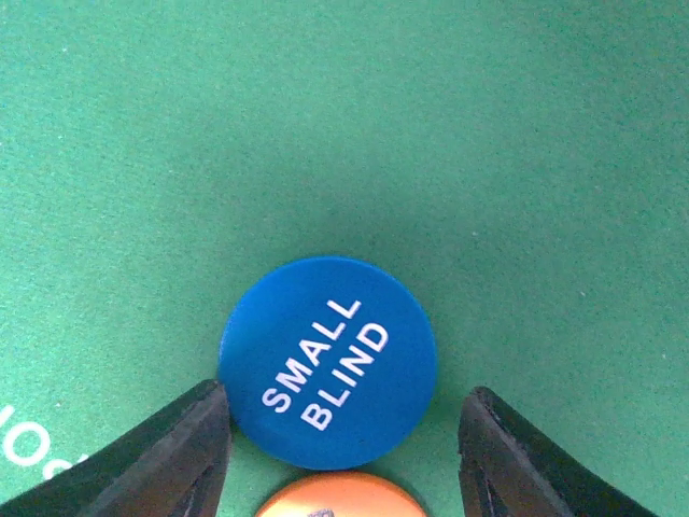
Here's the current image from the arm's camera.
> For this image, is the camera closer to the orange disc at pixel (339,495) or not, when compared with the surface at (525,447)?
nope
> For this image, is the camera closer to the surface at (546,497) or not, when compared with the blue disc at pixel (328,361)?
yep
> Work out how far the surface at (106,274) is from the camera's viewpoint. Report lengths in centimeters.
around 9.1 centimeters
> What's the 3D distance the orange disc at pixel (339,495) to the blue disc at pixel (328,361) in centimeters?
around 3.2 centimeters
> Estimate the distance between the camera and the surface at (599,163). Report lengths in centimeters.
around 9.4 centimeters
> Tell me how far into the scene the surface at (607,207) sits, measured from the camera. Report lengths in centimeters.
around 9.5 centimeters
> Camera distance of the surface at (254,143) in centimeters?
around 9.0 centimeters
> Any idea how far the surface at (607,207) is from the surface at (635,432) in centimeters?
around 5.6 centimeters
